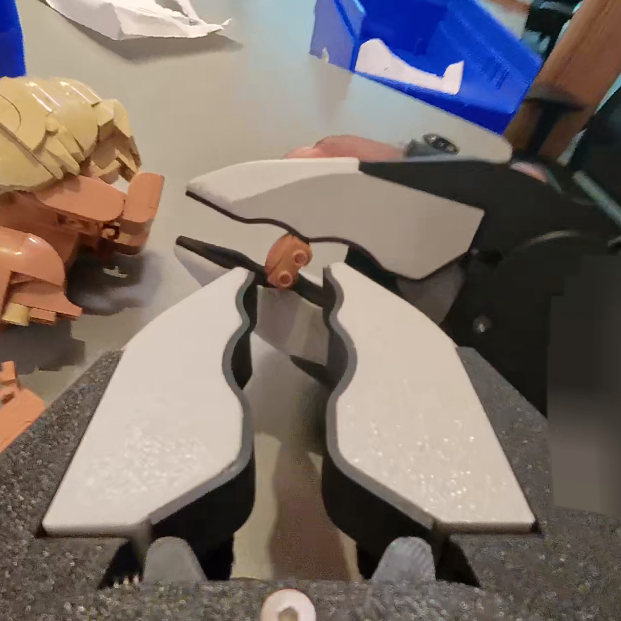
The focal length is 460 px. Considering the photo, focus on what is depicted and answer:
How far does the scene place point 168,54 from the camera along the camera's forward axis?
397mm

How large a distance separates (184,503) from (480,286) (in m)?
0.115

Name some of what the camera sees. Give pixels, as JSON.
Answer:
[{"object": "crumpled white paper", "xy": [128, 7]}]

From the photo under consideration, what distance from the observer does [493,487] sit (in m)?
0.069

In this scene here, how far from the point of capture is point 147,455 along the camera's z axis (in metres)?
0.072

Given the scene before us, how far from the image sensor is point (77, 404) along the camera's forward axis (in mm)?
80

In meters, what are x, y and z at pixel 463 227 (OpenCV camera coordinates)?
(0.046, -0.025, 0.142)

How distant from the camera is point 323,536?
16.7cm

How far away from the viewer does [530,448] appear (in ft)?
0.247

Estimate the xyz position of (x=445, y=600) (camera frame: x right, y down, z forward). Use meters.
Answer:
(0.015, 0.032, 0.052)

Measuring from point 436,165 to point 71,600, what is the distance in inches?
5.09

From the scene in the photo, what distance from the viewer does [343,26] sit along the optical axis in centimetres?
51.8

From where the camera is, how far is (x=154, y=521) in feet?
0.206

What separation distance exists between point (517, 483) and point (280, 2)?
0.970 m

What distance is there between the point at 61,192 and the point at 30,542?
0.145m
